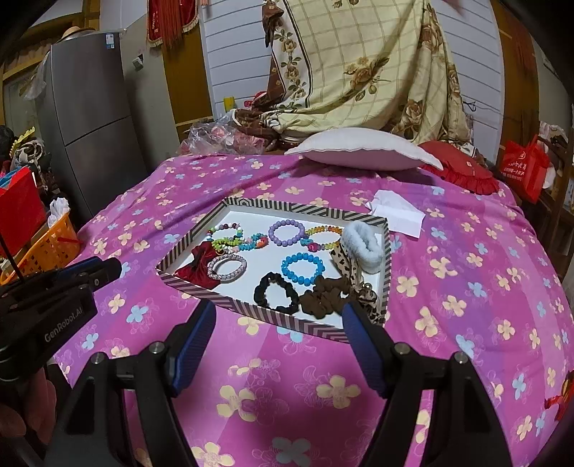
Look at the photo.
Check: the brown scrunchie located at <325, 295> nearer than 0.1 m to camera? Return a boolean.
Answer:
false
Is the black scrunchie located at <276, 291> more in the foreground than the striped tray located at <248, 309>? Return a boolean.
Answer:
false
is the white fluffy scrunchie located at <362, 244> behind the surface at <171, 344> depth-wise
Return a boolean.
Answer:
true
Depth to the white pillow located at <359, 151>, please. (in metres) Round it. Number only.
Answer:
0.49
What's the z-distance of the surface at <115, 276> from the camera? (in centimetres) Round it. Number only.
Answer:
15
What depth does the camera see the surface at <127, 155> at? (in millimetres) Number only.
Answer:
1133
